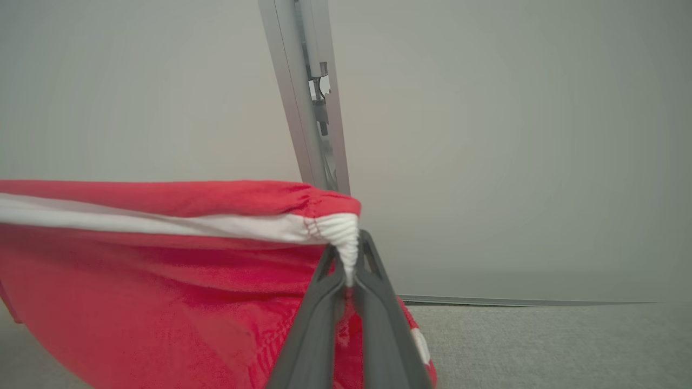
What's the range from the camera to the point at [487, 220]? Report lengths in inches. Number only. 15.3
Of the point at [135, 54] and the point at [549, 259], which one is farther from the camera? point at [549, 259]
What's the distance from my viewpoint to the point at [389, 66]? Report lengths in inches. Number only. 11.8
